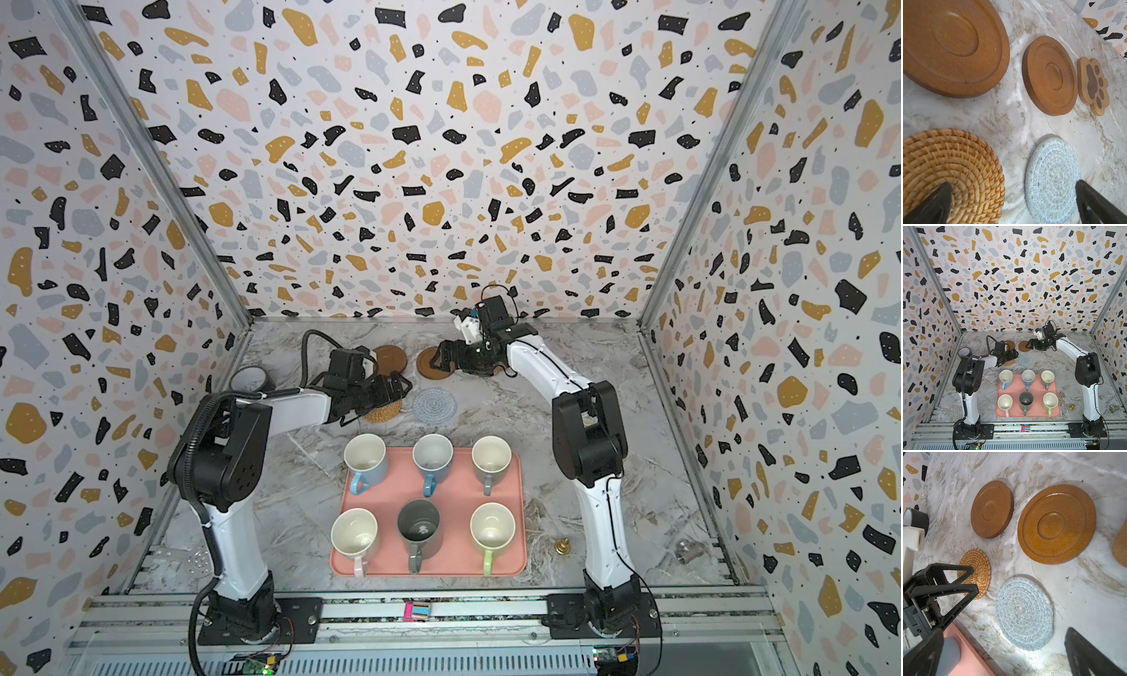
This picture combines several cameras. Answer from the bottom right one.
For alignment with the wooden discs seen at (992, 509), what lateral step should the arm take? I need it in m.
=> That's 0.02m left.
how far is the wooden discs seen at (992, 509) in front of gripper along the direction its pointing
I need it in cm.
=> 21cm.
